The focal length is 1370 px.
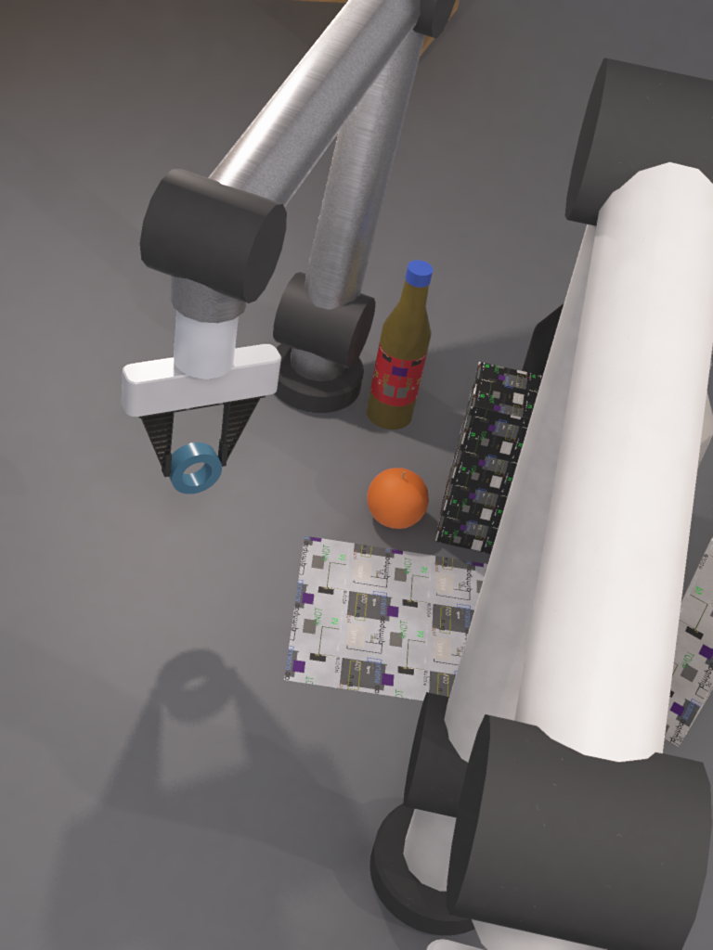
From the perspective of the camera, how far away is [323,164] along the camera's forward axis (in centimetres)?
216.7

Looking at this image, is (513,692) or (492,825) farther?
(513,692)

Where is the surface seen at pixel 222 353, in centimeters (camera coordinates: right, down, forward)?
(-12.5, -11.3, 128.0)

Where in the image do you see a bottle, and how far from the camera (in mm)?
(402, 353), 1656 mm

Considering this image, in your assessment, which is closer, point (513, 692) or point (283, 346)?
point (513, 692)

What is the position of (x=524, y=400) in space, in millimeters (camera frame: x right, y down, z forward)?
(181, -81, 1483)

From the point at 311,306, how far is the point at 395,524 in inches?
11.50

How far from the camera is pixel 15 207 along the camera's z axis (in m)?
1.97

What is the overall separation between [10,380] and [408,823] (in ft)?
2.54

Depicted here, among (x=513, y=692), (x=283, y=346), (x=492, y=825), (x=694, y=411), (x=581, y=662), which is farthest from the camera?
(x=283, y=346)

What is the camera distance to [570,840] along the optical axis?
632 millimetres

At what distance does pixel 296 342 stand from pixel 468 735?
71.5 centimetres

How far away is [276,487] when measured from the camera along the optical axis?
5.381ft

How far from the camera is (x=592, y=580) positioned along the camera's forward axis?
0.70m

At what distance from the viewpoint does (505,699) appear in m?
1.07

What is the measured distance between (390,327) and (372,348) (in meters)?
0.21

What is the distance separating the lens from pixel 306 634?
148.7cm

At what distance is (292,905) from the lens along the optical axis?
1.26 meters
